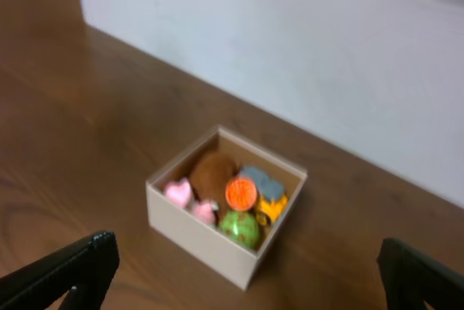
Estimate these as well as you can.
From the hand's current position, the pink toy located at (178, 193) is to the left.
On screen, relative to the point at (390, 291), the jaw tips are higher.
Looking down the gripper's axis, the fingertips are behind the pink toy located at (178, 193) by 0.29 m.
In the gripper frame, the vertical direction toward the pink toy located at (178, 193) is down.
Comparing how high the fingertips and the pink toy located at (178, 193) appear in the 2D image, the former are lower.
